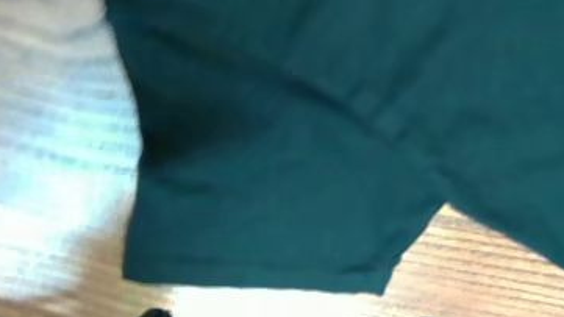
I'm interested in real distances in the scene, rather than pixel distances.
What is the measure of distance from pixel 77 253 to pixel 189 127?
0.101m

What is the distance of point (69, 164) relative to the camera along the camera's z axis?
0.258m

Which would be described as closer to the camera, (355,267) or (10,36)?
(10,36)

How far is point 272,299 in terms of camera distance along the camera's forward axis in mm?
312

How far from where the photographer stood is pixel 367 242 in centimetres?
29.6

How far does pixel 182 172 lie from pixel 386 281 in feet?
0.469

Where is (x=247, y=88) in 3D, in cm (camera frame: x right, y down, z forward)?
(-1.7, -3.4, 24.7)

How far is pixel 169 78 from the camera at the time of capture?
0.242 m

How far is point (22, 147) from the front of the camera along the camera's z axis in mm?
252

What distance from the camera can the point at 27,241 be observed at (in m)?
0.277

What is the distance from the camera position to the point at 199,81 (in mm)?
243

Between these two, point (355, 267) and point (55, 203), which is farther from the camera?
point (355, 267)

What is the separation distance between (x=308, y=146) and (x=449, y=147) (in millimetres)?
77

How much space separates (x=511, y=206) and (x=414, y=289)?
0.258 feet

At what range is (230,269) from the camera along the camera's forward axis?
29.5 centimetres

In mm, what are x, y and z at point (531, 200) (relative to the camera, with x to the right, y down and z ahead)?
(147, 25, 294)

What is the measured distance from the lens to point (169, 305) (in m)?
0.308

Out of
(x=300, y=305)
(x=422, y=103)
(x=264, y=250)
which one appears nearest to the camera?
(x=422, y=103)

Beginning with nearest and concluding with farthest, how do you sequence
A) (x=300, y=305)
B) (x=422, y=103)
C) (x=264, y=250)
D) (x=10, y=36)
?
(x=10, y=36)
(x=422, y=103)
(x=264, y=250)
(x=300, y=305)

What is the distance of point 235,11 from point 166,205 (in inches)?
4.28

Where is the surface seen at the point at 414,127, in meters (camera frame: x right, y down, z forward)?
(0.070, -0.016, 0.265)

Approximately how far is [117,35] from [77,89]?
0.034 m

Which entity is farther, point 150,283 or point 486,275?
point 486,275
